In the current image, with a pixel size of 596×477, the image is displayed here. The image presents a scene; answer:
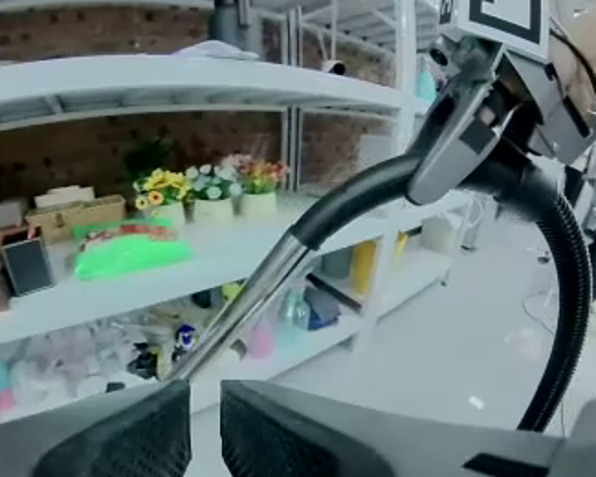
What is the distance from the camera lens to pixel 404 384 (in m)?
1.079

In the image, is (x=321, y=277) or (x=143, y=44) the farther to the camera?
(x=321, y=277)

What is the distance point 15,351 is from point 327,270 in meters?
1.413

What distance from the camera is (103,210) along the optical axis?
2.226ft

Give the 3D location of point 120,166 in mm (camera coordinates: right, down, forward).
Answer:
(-669, -295, 902)

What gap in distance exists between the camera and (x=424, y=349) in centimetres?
129.1

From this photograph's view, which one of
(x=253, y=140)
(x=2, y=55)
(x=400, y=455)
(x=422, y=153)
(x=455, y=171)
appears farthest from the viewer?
(x=253, y=140)

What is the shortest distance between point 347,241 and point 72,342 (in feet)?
3.250

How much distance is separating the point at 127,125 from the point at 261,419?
44.37 inches

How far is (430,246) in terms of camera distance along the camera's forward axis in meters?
2.015

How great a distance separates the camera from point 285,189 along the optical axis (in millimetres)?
1360

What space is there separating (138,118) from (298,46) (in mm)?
822

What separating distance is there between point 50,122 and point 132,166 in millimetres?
383

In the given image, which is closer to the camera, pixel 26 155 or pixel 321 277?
pixel 26 155

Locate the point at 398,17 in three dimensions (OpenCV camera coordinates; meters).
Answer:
(0.364, -0.685, 0.776)

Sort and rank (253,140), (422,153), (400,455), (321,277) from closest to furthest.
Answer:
(400,455) → (422,153) → (253,140) → (321,277)

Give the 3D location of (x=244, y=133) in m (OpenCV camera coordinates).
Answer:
(-0.231, -0.500, 1.252)

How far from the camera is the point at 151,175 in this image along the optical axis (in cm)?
71.9

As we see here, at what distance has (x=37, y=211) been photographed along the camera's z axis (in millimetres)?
580

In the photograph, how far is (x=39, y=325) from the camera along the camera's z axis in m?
0.343

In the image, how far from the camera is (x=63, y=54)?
628mm

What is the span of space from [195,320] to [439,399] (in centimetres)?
99.8

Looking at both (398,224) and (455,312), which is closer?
(398,224)
